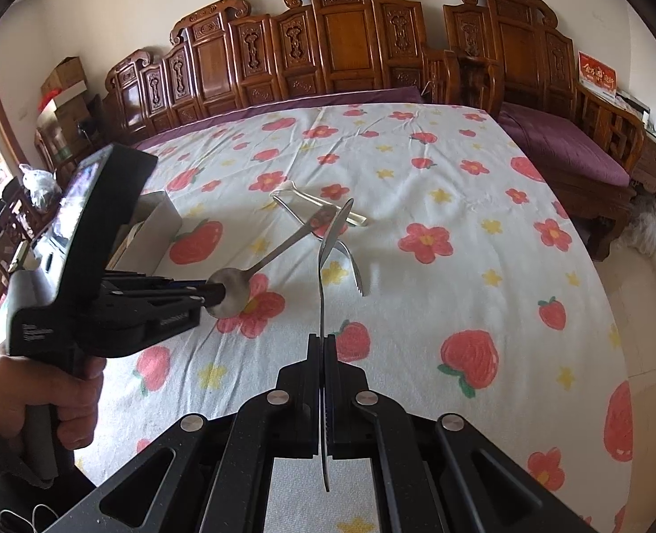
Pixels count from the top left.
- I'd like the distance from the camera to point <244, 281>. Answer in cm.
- about 23.7cm
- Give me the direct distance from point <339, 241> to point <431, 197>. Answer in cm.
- about 13.2cm
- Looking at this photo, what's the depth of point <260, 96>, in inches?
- about 45.6in
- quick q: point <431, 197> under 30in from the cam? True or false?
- true
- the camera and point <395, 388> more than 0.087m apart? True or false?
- true
